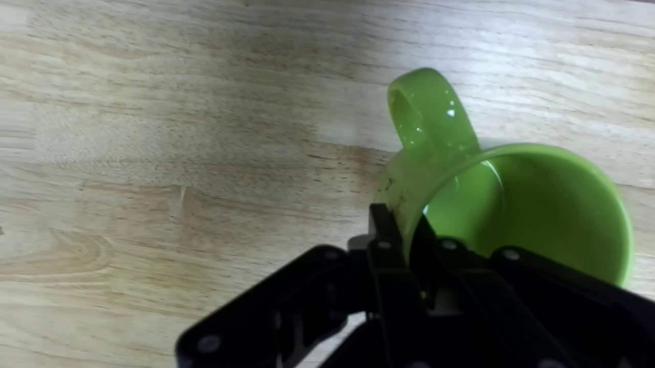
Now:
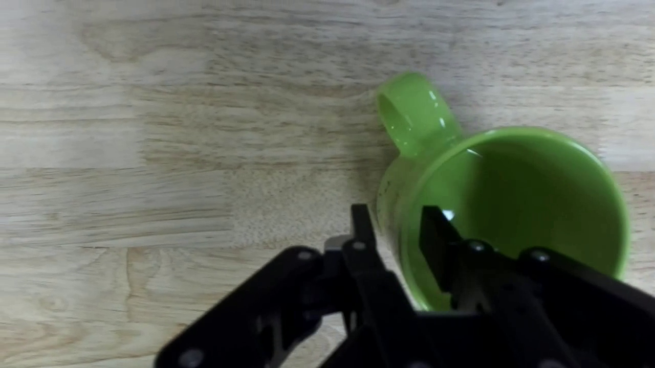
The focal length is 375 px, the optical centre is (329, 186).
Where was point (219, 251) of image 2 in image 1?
[23, 165]
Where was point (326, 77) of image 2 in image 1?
[117, 42]
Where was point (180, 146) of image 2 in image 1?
[3, 80]
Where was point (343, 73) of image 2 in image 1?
[129, 41]
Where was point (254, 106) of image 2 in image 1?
[61, 57]
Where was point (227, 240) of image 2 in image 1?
[30, 157]
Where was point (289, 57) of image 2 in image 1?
[91, 24]
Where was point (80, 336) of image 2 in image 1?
out of view
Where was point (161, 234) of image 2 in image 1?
out of view
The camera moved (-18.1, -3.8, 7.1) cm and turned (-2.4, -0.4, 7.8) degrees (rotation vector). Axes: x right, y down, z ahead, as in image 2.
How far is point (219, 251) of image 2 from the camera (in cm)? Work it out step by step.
Match in image 1: (23, 165)
Lens distortion: small
With the camera's turn undone = (23, 165) rotated by (2.4, 0.4, -7.8) degrees = (26, 191)
Shift in x = 26 - 219 = -193 px
Pixels from centre = 26 - 329 = -303 px
Depth = (focal length * move right - pixels from centre * move ahead) / shift = (375 * (-18.1) - (-303) * 7.1) / (-193) = (-6787.5 - (-2151.3)) / (-193) = -4636.2 / (-193) = 24.0 cm
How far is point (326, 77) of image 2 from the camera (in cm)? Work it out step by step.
Match in image 1: (117, 42)
Lens distortion: small
With the camera's turn undone = (117, 42) rotated by (2.4, 0.4, -7.8) degrees = (98, 55)
Shift in x = 98 - 326 = -228 px
Pixels from centre = 98 - 329 = -231 px
Depth = (focal length * move right - pixels from centre * move ahead) / shift = (375 * (-18.1) - (-231) * 7.1) / (-228) = (-6787.5 - (-1640.1)) / (-228) = -5147.4 / (-228) = 22.6 cm
